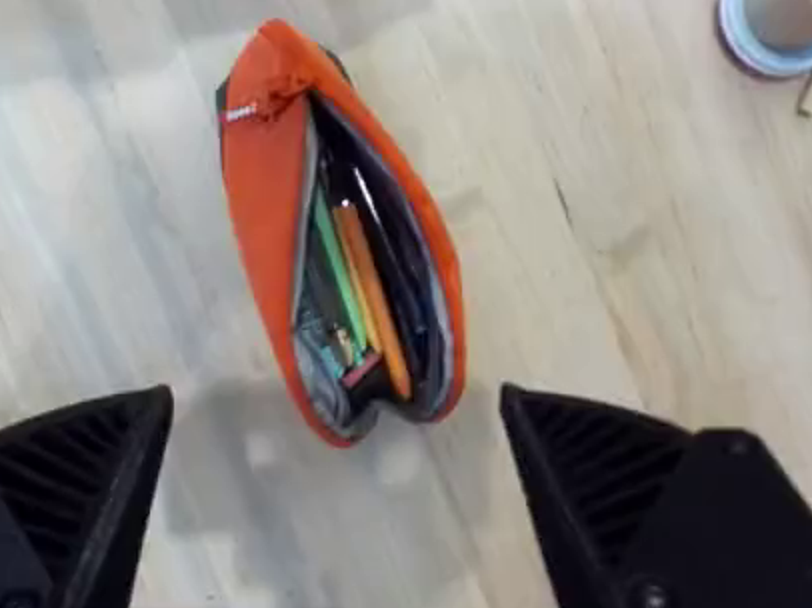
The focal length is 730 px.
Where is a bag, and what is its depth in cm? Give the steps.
Pixel: (277, 233)
Edges: (242, 258), (428, 196)
Size in the image = sqrt((428 - 242)^2 + (258 - 196)^2) = 196 px
Actual size ≈ 9.7 cm
Distance from the camera = focal length * actual size / size in the image = 730 * 9.7 / 196 = 36.1 cm
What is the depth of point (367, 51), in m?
0.439
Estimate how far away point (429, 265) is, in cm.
35.4
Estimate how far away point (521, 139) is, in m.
0.447
